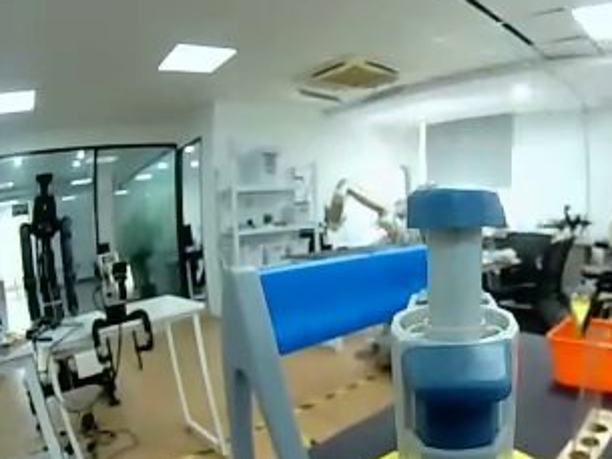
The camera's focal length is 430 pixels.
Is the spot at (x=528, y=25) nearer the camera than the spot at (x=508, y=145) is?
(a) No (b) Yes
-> b
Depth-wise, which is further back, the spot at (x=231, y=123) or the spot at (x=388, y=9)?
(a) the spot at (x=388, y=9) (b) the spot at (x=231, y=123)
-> b
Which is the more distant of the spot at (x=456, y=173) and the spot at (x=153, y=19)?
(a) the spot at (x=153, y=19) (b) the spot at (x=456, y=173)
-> b
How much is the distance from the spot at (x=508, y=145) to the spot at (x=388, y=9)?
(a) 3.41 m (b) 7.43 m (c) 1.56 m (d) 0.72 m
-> a
